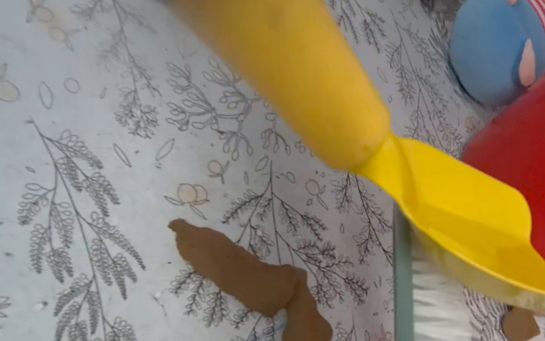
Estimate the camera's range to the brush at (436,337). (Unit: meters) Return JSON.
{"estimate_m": 0.102}
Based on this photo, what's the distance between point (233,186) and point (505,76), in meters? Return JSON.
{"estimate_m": 0.226}
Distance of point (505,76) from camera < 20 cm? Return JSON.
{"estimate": false}
